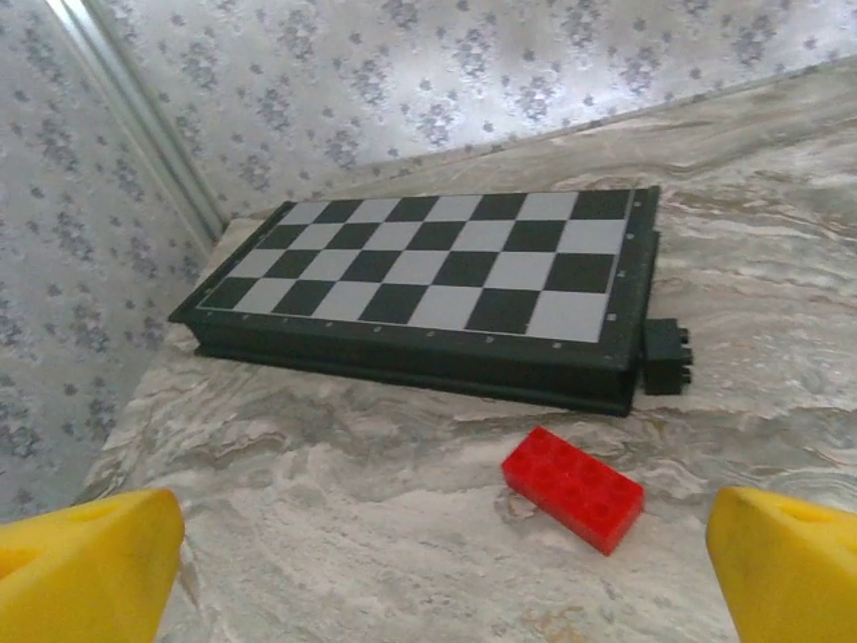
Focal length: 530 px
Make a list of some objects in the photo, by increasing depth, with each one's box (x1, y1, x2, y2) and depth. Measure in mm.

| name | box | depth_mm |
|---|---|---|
| red toy brick | [502, 426, 644, 555] | 245 |
| black toy brick | [643, 319, 694, 395] | 283 |
| folded chessboard | [170, 188, 659, 414] | 327 |

